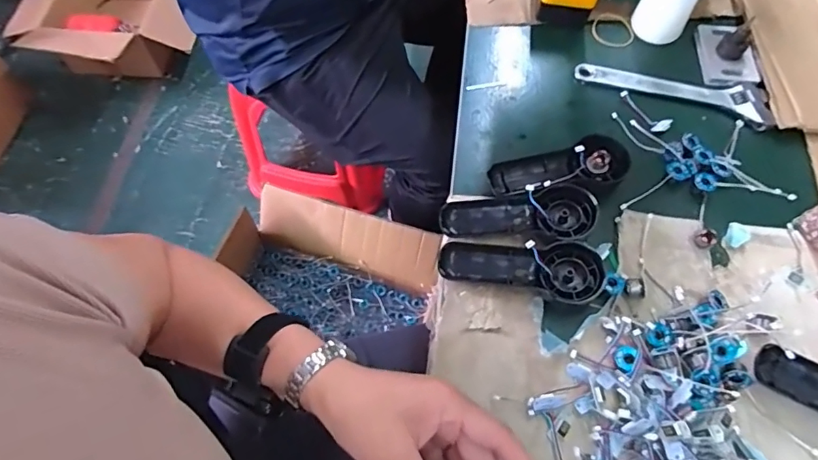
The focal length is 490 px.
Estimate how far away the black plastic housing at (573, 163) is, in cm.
52.1
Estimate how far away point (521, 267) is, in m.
0.458
